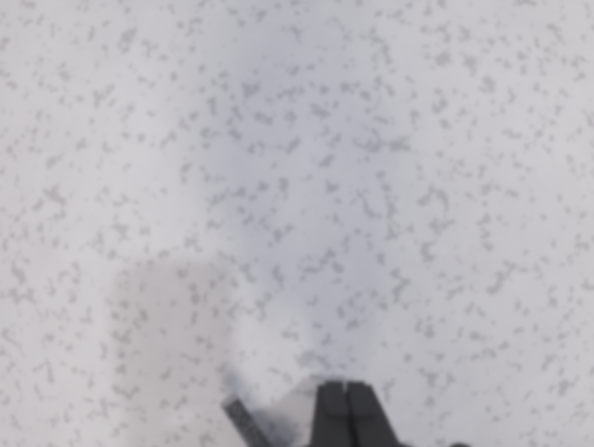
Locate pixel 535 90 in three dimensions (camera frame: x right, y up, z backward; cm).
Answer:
(9.0, 5.0, -15.0)

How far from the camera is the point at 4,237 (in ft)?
0.53

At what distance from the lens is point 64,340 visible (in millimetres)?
159

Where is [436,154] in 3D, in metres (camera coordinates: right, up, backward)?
(0.048, 0.024, -0.152)

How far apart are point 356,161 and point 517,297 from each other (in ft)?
0.25

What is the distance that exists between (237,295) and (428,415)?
0.270 feet

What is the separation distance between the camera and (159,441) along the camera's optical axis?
15.7 cm

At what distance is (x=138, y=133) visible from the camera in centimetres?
15.7

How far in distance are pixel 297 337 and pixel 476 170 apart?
86mm

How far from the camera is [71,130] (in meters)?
0.16

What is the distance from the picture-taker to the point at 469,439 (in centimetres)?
15.2

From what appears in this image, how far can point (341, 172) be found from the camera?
0.504 feet

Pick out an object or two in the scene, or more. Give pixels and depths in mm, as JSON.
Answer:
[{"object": "bolt", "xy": [250, 426], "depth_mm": 143}]

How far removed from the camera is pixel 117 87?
15.7 cm
